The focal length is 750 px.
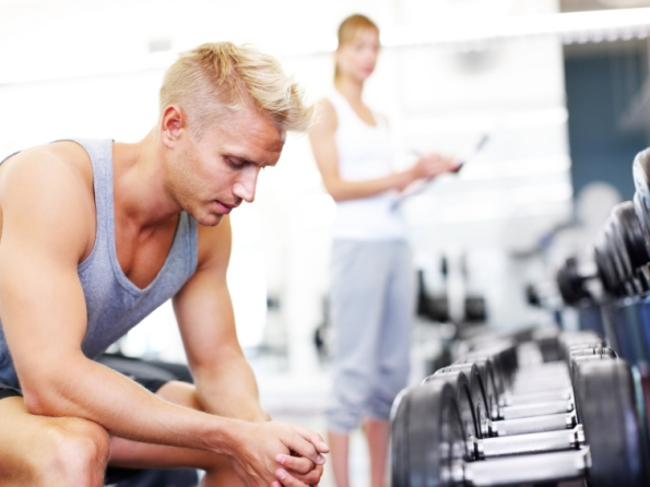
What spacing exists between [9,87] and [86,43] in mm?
621

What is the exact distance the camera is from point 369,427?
2255 mm

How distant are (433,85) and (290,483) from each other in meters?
5.82

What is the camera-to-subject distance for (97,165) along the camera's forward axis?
134 centimetres

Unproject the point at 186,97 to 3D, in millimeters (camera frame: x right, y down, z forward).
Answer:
(-247, -260, 1343)

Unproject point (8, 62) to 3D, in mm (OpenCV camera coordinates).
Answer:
(-2001, -1142, 4747)

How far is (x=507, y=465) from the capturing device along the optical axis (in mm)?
1027

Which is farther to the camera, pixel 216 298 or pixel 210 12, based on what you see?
pixel 210 12

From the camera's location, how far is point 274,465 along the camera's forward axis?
3.82 feet

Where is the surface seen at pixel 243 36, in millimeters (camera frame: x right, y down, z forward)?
(-529, -1337, 4870)

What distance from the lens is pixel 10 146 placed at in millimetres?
5506

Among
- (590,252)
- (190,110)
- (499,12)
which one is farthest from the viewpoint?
(499,12)

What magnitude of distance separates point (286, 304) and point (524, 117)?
2.80 m

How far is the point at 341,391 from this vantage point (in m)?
2.19

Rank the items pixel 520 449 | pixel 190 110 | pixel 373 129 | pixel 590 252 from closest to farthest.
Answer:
pixel 520 449, pixel 190 110, pixel 373 129, pixel 590 252

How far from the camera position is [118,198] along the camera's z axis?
1.38 meters

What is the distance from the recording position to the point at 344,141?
230cm

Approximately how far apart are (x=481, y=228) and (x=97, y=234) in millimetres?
6566

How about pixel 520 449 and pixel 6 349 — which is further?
pixel 6 349

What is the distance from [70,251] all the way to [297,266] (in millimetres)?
5084

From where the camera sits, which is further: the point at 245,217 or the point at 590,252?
the point at 245,217

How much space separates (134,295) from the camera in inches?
54.4

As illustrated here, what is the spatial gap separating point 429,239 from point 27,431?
21.2ft
